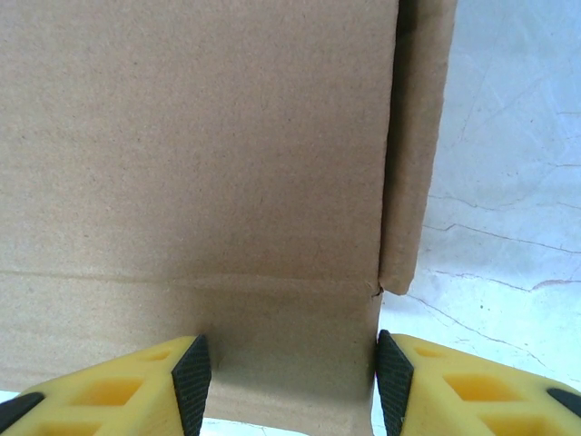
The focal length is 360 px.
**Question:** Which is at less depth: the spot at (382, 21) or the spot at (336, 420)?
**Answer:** Depth-wise, of the spot at (382, 21) and the spot at (336, 420), the nearer is the spot at (382, 21).

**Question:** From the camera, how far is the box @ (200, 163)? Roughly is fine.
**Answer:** The depth of the box @ (200, 163) is 90 mm.

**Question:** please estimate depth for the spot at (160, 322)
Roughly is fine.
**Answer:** The spot at (160, 322) sits 104 mm from the camera.

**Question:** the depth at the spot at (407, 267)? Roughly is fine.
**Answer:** Seen from the camera, the spot at (407, 267) lies at a depth of 95 mm.

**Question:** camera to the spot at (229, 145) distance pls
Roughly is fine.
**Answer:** The z-distance from the camera to the spot at (229, 145) is 88 mm.

